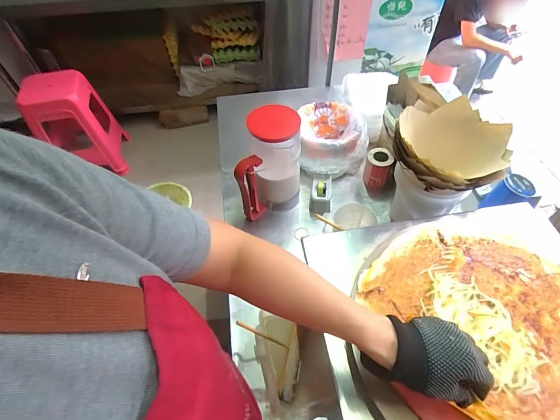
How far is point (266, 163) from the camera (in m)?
0.73
